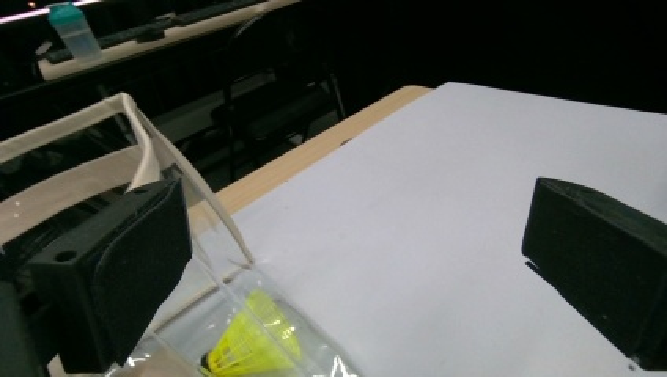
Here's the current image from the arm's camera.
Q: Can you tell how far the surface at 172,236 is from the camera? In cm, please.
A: 8.2
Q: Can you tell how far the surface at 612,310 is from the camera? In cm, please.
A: 6.7
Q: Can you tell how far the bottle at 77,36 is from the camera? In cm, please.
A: 101.8
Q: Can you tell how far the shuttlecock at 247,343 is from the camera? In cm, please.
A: 28.5
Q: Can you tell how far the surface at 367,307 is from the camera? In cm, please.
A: 30.0
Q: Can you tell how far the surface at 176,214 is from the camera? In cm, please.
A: 8.5
